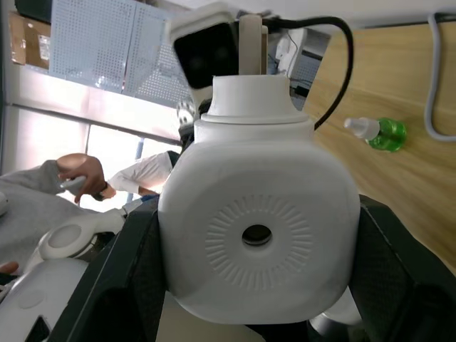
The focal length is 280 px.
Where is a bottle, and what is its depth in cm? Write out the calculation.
Position in the image: (385, 135)
Edges: (353, 133), (405, 135)
Span in the image = √((405 − 353)² + (135 − 133)²) = 52 px
Physical span ≈ 7.6 cm
Depth = focal length × physical span / span in the image = 280 × 7.6 / 52 = 40.9 cm
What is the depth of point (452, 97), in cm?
34.6
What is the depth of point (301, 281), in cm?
8.0
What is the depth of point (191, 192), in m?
0.072
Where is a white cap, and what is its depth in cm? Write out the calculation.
Position in the image: (366, 128)
Edges: (344, 124), (378, 131)
Span in the image = √((378 − 344)² + (131 − 124)²) = 35 px
Physical span ≈ 4.8 cm
Depth = focal length × physical span / span in the image = 280 × 4.8 / 35 = 38.4 cm
